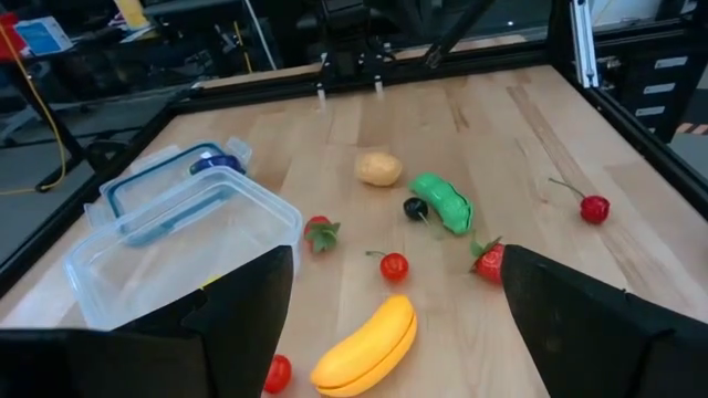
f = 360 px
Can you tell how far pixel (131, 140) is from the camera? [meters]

0.599 m

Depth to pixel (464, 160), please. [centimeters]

44.1 cm

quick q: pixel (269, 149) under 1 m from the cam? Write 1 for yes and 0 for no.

1

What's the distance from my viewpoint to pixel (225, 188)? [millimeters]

424 mm

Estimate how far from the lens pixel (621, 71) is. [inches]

24.0 in

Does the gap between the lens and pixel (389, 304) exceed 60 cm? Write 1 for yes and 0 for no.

0

